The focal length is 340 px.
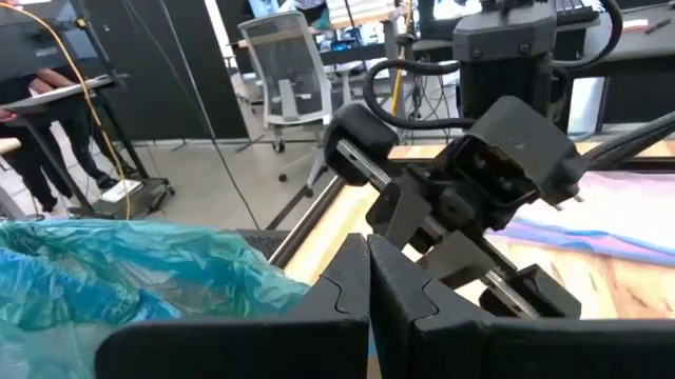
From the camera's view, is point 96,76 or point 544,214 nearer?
point 544,214

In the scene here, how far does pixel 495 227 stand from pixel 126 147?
315.6cm

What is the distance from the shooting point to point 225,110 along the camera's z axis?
3.294m

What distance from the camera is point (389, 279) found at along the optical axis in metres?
0.074

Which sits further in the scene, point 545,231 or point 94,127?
point 94,127

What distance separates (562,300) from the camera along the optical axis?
0.190 metres

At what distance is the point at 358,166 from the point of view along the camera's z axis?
0.235m

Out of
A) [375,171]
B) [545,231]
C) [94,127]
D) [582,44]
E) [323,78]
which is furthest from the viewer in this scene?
[94,127]

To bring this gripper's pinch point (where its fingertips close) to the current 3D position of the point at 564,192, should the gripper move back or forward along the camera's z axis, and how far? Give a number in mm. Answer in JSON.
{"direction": "forward", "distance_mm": 60}

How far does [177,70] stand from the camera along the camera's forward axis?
3172 mm

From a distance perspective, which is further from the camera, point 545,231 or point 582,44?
point 582,44

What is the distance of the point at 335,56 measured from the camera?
2.418 m

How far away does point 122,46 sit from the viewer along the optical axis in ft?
10.318

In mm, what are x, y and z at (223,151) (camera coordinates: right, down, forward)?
(-1147, -407, 3341)

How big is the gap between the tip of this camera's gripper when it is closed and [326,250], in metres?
0.533

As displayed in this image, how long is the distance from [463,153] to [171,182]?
10.439ft

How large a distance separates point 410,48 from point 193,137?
298.8 centimetres

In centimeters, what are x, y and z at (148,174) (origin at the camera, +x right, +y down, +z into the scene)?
(-180.9, -17.4, 320.0)

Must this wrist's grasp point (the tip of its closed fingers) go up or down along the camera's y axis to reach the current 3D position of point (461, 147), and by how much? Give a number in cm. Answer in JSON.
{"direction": "up", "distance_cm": 4.5}

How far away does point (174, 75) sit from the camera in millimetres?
3194

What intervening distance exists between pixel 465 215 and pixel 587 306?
0.353m

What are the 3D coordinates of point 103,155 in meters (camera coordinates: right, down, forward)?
(-1.890, -0.299, 2.707)

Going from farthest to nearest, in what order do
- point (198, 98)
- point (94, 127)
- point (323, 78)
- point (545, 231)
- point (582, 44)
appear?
point (198, 98) → point (94, 127) → point (323, 78) → point (582, 44) → point (545, 231)

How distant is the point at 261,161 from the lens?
2964 millimetres

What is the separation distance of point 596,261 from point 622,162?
9.98 inches

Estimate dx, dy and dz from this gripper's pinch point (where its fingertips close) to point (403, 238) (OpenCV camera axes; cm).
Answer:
(2.7, 0.8, 9.0)

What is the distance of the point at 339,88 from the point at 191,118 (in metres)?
1.873
